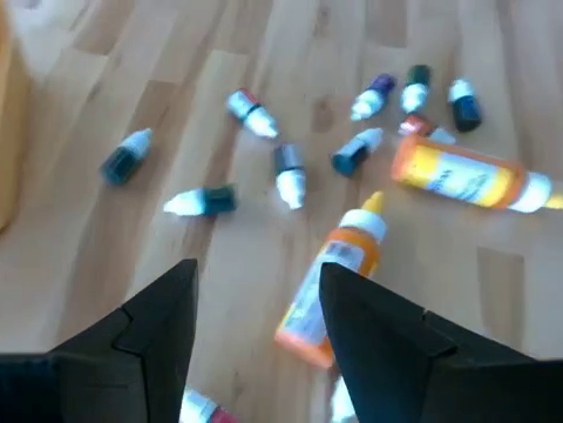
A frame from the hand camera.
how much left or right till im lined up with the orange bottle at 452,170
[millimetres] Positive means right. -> 141
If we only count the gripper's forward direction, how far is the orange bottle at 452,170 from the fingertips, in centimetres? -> 15.8
